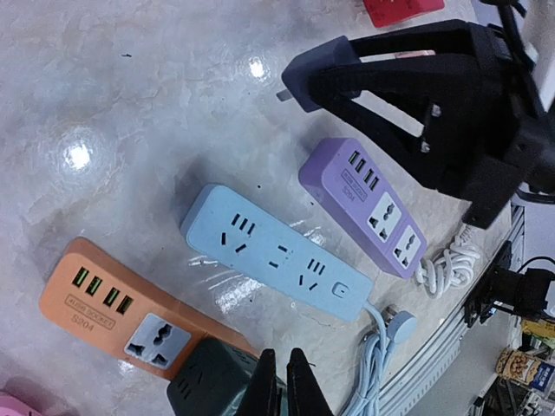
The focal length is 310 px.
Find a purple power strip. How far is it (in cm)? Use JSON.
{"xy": [340, 175], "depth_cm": 22.5}
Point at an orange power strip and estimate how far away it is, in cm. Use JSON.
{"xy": [93, 296], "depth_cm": 15.0}
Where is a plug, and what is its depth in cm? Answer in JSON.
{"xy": [336, 52], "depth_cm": 13.7}
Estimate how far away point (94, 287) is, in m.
0.15
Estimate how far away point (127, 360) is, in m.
0.16
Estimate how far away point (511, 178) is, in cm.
9.3
